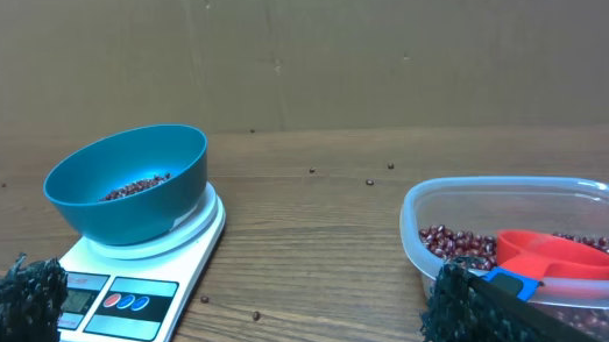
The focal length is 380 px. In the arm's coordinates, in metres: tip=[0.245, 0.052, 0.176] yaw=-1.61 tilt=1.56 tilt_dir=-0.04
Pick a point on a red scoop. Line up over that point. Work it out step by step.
Red scoop: pixel (525, 254)
Where the gripper would land: below the image
Offset right in the image ≈ 0.157 m
Offset up in the image ≈ 0.114 m
Image right, in the arm's axes = (cos(yaw), sin(yaw)) = (cos(-1.61), sin(-1.61)) = (-0.039, -0.999)
Image up, in the arm's axes = (-sin(yaw), cos(yaw)) = (0.999, -0.039)
Move = offset right * image right + offset up * image up = 0.157 * (-0.039, -0.999) + 0.114 * (0.999, -0.039) = (0.108, -0.161) m
Target = tip + move = (0.245, 0.052) + (0.108, -0.161) = (0.353, -0.109) m
Distance to move = sqrt(0.108^2 + (-0.161)^2) = 0.194 m
Already lined up (within 0.02 m)? 0.194 >= 0.02, so no
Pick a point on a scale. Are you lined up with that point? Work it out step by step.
Scale: pixel (132, 280)
Where the gripper would land: below the image
Offset right in the image ≈ -0.137 m
Offset up in the image ≈ 0.187 m
Image right, in the arm's axes = (cos(yaw), sin(yaw)) = (cos(-1.61), sin(-1.61)) = (-0.039, -0.999)
Image up, in the arm's axes = (-sin(yaw), cos(yaw)) = (0.999, -0.039)
Move = offset right * image right + offset up * image up = -0.137 * (-0.039, -0.999) + 0.187 * (0.999, -0.039) = (0.192, 0.130) m
Target = tip + move = (0.245, 0.052) + (0.192, 0.130) = (0.437, 0.182) m
Distance to move = sqrt(0.192^2 + 0.130^2) = 0.232 m
Lined up (within 0.02 m)? 0.232 >= 0.02, so no
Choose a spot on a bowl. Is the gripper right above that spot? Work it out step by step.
Bowl: pixel (153, 150)
Where the gripper would land: below the image
Offset right in the image ≈ -0.144 m
Offset up in the image ≈ 0.350 m
Image right, in the arm's axes = (cos(yaw), sin(yaw)) = (cos(-1.61), sin(-1.61)) = (-0.039, -0.999)
Image up, in the arm's axes = (-sin(yaw), cos(yaw)) = (0.999, -0.039)
Move = offset right * image right + offset up * image up = -0.144 * (-0.039, -0.999) + 0.350 * (0.999, -0.039) = (0.355, 0.130) m
Target = tip + move = (0.245, 0.052) + (0.355, 0.130) = (0.600, 0.182) m
Distance to move = sqrt(0.355^2 + 0.130^2) = 0.378 m
Lined up (within 0.02 m)? 0.378 >= 0.02, so no
